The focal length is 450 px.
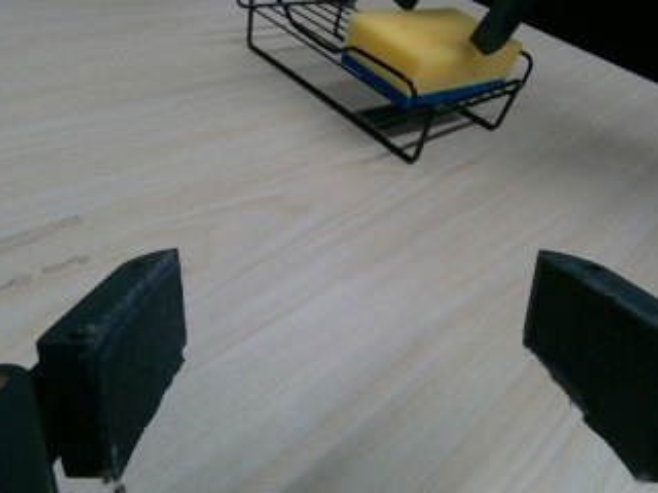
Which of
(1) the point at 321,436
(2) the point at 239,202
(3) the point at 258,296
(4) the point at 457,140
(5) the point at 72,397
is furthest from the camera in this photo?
(4) the point at 457,140

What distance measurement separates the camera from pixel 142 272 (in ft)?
0.28

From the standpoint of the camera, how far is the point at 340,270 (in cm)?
22.4

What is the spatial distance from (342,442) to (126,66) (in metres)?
0.30

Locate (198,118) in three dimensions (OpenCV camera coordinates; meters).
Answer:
(-0.087, -0.085, 0.294)

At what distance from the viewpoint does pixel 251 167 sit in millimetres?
268

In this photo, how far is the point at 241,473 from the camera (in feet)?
0.49

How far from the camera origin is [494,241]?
264mm

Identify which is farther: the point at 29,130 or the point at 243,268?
the point at 29,130

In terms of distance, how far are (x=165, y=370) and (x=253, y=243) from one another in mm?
139

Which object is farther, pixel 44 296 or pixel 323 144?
pixel 323 144

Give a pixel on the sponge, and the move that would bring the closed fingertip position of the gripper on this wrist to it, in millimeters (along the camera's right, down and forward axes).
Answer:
(432, 48), offset (57, -129, 161)

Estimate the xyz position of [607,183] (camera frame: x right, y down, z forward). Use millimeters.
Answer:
(209, -47, 339)

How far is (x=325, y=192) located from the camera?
0.873 ft

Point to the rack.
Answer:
[385, 97]

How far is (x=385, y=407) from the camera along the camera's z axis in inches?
6.98

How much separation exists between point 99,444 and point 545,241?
0.27 metres

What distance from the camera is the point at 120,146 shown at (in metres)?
0.26

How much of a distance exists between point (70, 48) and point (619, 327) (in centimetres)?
38.5
